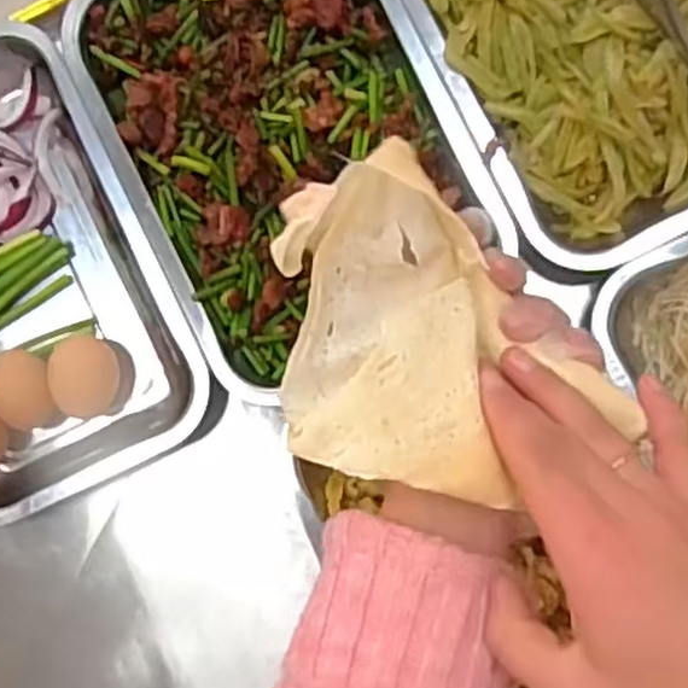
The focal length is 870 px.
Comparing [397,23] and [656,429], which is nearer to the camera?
[656,429]

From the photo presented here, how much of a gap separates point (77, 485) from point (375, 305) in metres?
0.307

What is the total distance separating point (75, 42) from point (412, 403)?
384 millimetres

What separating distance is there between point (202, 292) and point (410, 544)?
28.1 centimetres

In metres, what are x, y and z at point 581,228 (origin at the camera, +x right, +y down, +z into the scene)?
(0.147, -0.071, 0.564)

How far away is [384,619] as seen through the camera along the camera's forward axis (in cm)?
33.9

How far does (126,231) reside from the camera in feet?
1.895

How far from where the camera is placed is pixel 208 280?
572mm

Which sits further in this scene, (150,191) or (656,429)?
(150,191)

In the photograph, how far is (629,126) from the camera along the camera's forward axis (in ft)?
1.761

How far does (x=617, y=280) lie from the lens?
540 millimetres

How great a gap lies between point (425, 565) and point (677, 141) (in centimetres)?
33.5

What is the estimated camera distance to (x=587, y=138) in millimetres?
544

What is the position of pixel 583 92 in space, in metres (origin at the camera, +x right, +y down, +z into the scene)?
(0.141, -0.148, 0.542)

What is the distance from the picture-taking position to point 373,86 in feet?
1.872

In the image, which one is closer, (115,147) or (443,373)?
(443,373)

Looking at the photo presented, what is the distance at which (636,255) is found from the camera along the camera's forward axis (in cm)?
53.7

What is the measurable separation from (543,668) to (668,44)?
0.375m

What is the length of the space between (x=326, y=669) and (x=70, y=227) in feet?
1.254

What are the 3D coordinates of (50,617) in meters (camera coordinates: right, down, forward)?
(-0.204, 0.189, 0.581)

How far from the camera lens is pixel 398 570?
1.117ft
